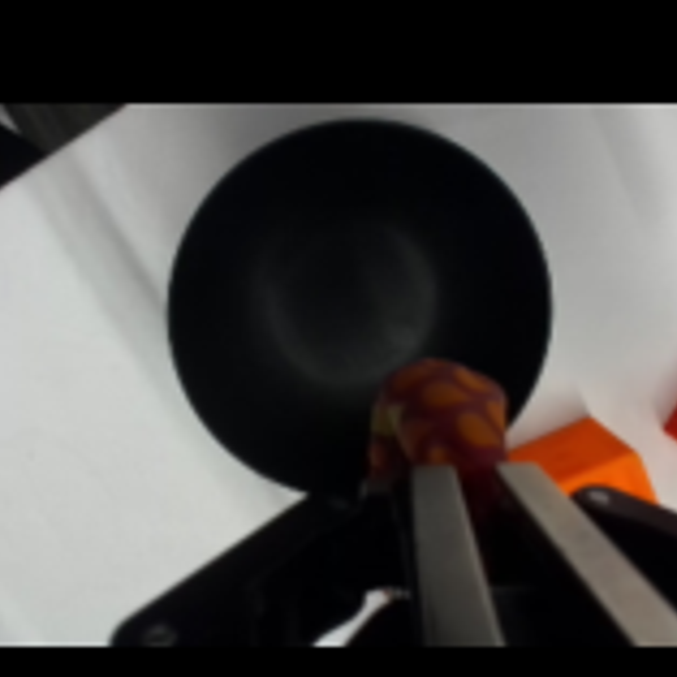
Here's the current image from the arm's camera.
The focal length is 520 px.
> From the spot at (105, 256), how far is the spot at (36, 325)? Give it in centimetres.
roughly 6.0 cm
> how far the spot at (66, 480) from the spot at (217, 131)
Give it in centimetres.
roughly 23.0 cm
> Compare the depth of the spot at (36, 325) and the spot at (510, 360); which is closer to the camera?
the spot at (510, 360)
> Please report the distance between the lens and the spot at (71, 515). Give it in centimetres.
roughly 32.5 cm
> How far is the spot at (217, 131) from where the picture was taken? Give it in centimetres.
roughly 28.5 cm
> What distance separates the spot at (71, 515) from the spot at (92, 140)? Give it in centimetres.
roughly 22.7 cm
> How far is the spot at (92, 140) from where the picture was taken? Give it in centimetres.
roughly 28.6 cm
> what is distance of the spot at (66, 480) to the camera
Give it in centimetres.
roughly 32.1 cm
